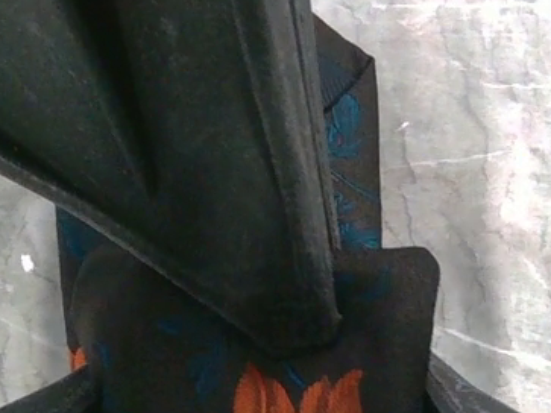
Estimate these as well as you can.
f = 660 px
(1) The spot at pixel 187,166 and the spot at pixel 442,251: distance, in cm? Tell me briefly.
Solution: Just about 9.2 centimetres.
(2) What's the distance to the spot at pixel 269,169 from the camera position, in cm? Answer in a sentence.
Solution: I'd say 8.7 centimetres.
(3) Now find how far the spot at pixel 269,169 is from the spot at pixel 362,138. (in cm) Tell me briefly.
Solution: 8.1 centimetres
